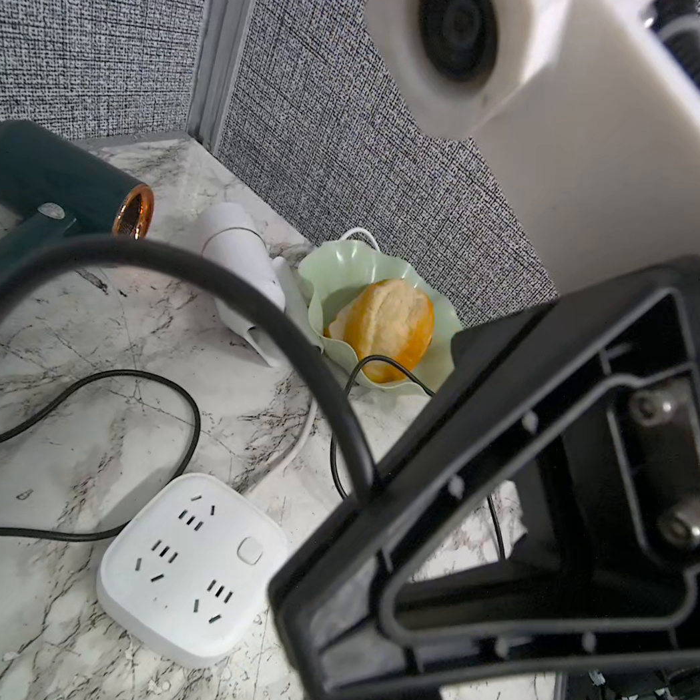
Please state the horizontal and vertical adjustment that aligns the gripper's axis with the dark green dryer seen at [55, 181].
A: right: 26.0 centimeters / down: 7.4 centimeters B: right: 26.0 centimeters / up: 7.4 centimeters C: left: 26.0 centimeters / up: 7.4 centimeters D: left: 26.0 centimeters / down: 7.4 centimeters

C

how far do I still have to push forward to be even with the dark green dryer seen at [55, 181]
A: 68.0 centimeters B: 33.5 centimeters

B

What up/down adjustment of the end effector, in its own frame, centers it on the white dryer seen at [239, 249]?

Up: 1.7 centimeters.

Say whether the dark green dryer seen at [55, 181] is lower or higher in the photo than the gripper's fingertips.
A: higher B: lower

A

